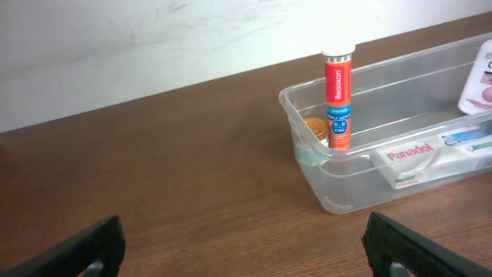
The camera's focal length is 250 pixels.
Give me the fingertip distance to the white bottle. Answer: 39.2 centimetres
